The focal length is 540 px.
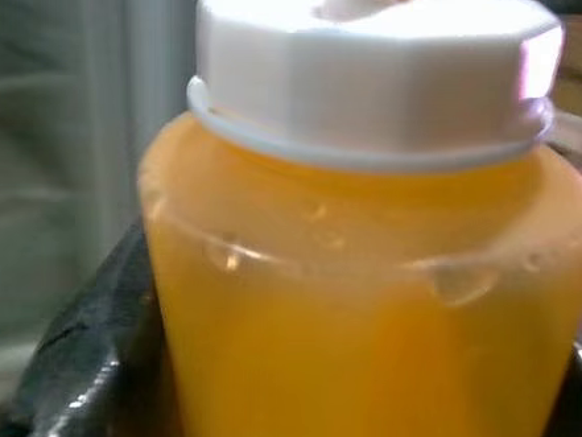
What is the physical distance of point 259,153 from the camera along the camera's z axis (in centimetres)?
5.6

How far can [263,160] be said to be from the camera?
2.23 inches

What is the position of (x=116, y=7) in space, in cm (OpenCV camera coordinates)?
(-20.6, -24.9, 60.0)

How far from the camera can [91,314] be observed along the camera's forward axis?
0.059 meters

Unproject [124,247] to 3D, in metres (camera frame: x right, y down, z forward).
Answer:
(-0.021, 0.004, 0.066)

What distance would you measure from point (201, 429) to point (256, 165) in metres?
0.031

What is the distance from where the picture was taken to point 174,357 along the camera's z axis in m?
0.060

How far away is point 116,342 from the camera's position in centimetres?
5.6

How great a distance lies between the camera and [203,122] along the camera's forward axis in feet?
0.199

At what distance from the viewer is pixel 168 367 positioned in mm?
61

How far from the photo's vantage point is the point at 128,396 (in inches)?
2.16

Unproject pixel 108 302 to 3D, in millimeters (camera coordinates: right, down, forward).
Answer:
(-21, 10, 60)

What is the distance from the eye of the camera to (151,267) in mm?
63
